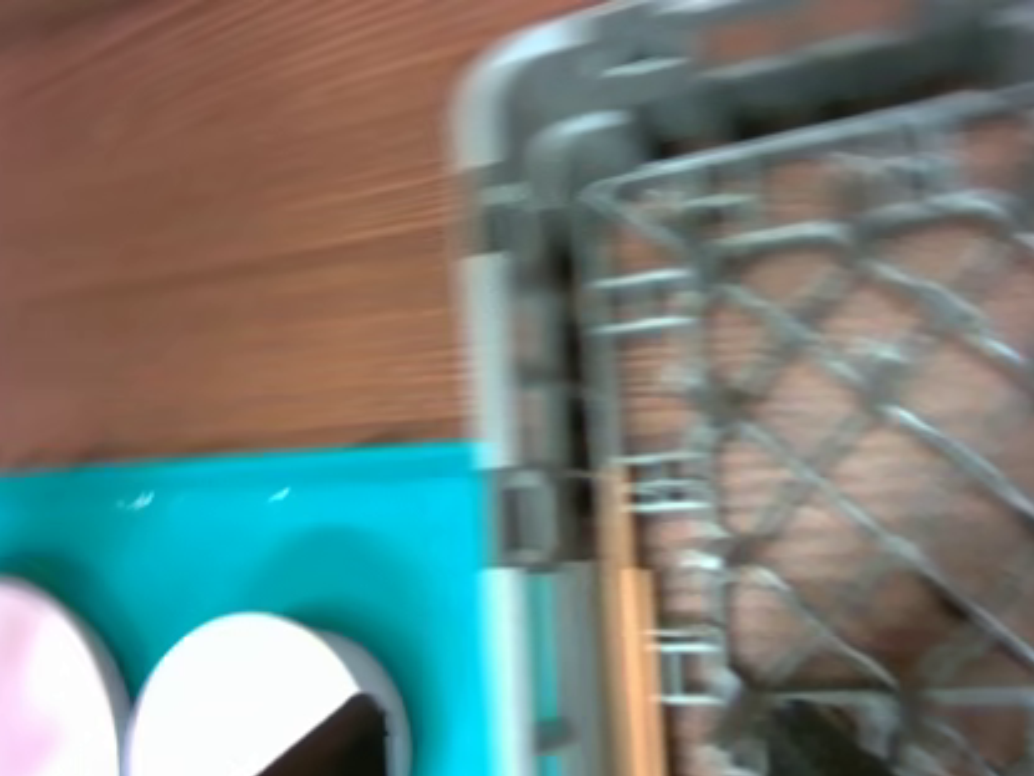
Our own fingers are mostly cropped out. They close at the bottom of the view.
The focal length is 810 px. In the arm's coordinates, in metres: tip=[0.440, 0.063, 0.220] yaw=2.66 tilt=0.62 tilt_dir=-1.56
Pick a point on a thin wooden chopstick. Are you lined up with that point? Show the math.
Thin wooden chopstick: pixel (632, 710)
Going straight down, the gripper lands at: (762, 598)
Error right in the picture: about -0.045 m
Error up in the picture: about -0.039 m
Picture right, in the arm's axes = (cos(yaw), sin(yaw)) = (cos(2.66), sin(2.66)) = (-0.886, 0.463)
Picture up, in the arm's axes = (-sin(yaw), cos(yaw)) = (-0.463, -0.886)
Move = error right * picture right + error up * picture up = -0.045 * (-0.886, 0.463) + (-0.039) * (-0.463, -0.886) = (0.058, 0.014) m
New position = tip + move = (0.440, 0.063) + (0.058, 0.014) = (0.498, 0.077) m
Distance to move = sqrt(0.058^2 + 0.014^2) = 0.060 m
Lined up (within 0.02 m)? 0.060 >= 0.02, so no
